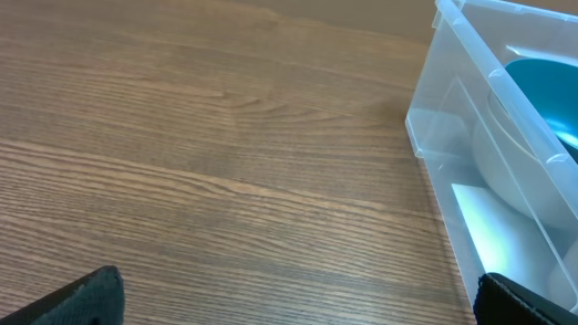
Can you tell how far the spot at pixel 128,261 is from the camera?
Answer:
241 mm.
Depth check: which is nearer the camera, the spot at pixel 429,153 or the spot at pixel 89,265?
Answer:
Going with the spot at pixel 89,265.
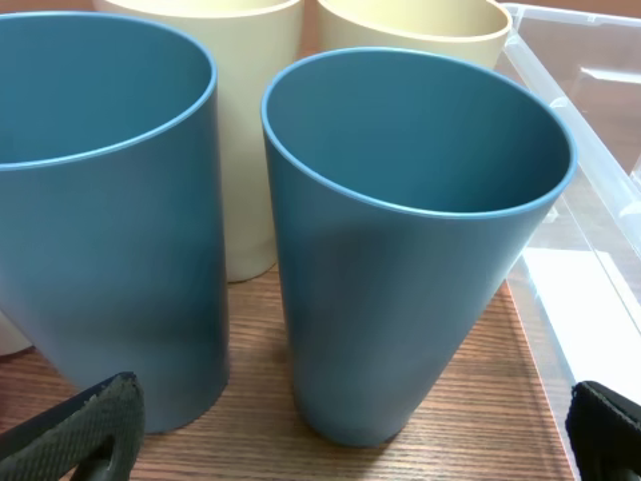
Can you tell how far the spot at pixel 68,143 is from the camera?
Answer:
177 mm.
Depth check: which is nearer the camera, the spot at pixel 47,209 or the spot at pixel 245,346?
Answer:
Going with the spot at pixel 47,209.
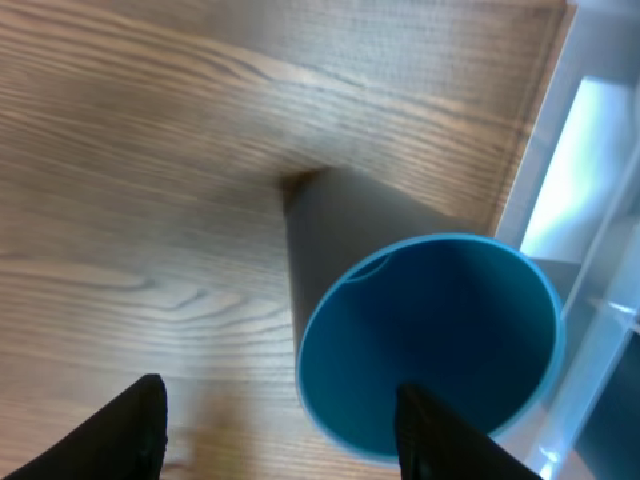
Can you tell how far the spot at pixel 56,403 is from the camera?
Answer:
318 mm.
Depth check: which is nearer the camera, the spot at pixel 106,83 or the spot at pixel 379,160?
Answer:
Going with the spot at pixel 106,83.
